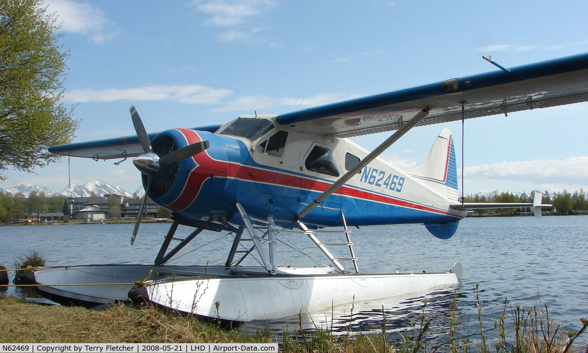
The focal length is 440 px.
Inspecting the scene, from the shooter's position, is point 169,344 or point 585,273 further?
point 585,273

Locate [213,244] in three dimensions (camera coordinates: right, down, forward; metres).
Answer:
(-5.13, 4.31, 27.67)

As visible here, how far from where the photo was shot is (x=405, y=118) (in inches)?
316

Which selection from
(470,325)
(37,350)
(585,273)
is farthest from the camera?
(585,273)

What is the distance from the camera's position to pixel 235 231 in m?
8.69

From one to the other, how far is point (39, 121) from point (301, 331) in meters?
13.2

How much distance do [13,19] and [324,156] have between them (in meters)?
10.9

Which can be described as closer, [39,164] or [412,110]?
[412,110]

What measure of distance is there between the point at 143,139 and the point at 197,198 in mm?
1291

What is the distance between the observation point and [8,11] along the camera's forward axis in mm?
12922

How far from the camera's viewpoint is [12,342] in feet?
12.9

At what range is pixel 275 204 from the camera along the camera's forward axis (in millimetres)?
7828

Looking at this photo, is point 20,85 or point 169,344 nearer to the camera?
point 169,344

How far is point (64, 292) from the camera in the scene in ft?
24.5

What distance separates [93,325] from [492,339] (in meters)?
4.89

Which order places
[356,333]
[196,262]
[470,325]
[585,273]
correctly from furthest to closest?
[196,262] > [585,273] > [470,325] > [356,333]

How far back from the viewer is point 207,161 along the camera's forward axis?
22.0 ft

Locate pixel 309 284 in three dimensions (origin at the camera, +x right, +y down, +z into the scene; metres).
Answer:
(0.27, 1.85, 7.47)

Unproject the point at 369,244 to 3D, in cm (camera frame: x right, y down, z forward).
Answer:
(453, 404, 2608)

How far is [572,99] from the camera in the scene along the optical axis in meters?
6.69

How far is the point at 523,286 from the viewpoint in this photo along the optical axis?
33.5 ft

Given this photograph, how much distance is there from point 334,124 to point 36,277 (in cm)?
602

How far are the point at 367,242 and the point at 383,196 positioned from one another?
1952cm
